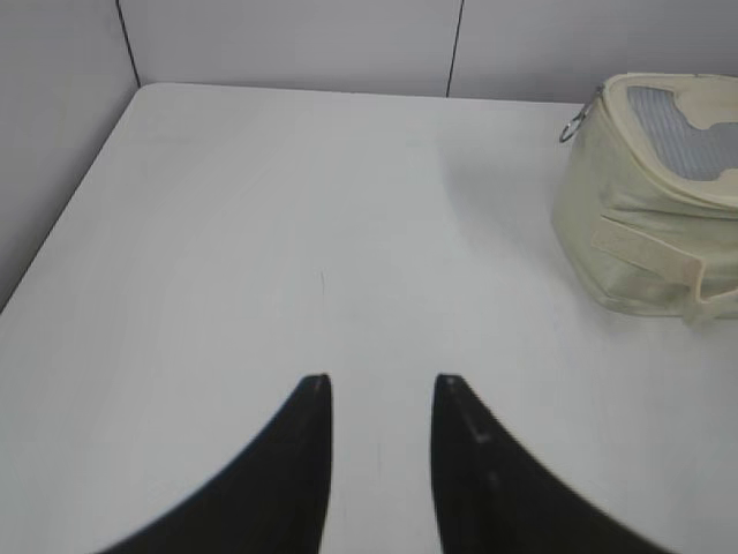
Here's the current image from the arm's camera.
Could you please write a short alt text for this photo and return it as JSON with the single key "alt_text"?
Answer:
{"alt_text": "A beige bag with a grey panel on top at the right side of a plain white surface, seen between and beyond two dark gripper fingers."}
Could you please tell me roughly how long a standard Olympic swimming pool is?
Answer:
A standard Olympic swimming pool is 50 metres long.
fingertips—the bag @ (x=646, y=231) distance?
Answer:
0.380m
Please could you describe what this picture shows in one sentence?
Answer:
Two dark gripper fingers reach over a mostly empty white surface, with a beige fabric bag partly in view at the right edge.
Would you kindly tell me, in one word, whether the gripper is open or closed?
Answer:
Open
